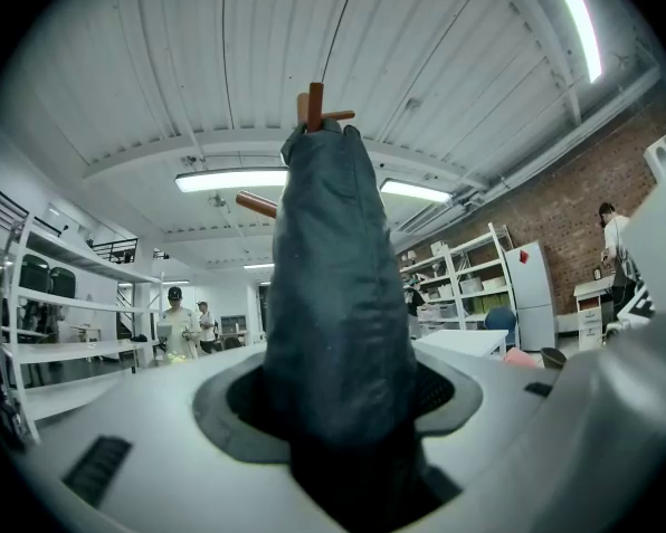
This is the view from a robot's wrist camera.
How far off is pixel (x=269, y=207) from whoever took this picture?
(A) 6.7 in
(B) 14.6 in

(A)

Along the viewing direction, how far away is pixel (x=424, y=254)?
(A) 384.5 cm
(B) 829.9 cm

(A)

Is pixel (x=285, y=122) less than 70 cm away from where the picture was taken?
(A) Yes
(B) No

(B)

